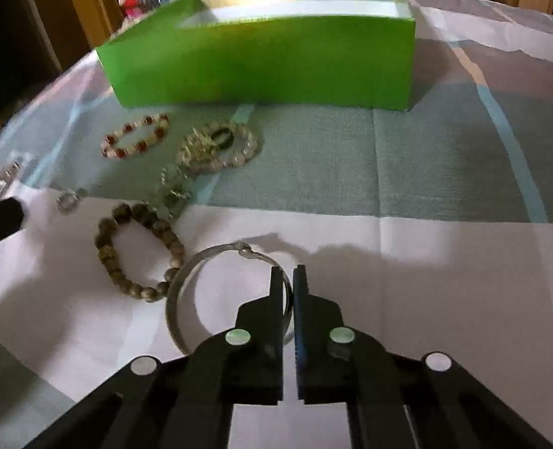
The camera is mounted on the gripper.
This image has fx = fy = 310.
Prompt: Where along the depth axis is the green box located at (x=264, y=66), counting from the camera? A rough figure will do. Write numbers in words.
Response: twenty-one centimetres

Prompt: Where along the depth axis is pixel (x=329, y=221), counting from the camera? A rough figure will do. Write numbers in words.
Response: sixteen centimetres

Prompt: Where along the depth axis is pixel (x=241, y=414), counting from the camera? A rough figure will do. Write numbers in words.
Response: eleven centimetres

